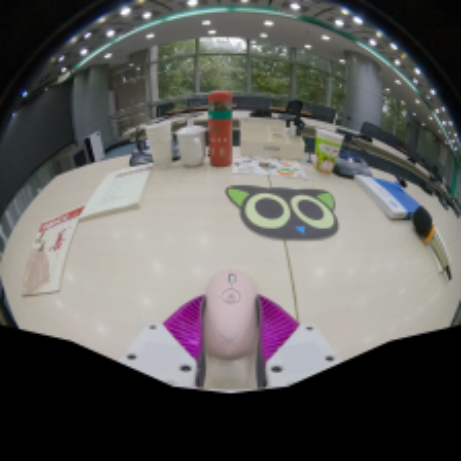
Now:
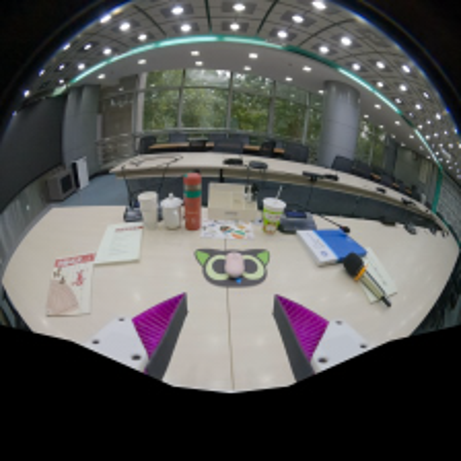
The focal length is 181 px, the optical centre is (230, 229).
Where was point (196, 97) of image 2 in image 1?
[212, 67]
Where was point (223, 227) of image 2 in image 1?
[262, 163]
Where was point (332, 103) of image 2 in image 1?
[354, 72]
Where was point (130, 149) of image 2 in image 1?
[147, 117]
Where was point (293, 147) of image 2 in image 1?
[320, 109]
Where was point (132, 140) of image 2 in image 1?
[149, 109]
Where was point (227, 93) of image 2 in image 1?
[245, 60]
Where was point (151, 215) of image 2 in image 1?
[163, 149]
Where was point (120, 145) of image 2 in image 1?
[136, 115]
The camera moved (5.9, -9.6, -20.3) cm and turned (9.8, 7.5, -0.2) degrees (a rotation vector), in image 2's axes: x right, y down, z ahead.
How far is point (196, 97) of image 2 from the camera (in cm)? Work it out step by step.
In image 1: (212, 67)
Lens distortion: too large to triangulate
Depth by eye ≈ 404.9 cm
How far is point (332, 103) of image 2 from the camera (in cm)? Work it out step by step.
In image 1: (354, 72)
Lens distortion: too large to triangulate
Depth by eye ≈ 291.6 cm
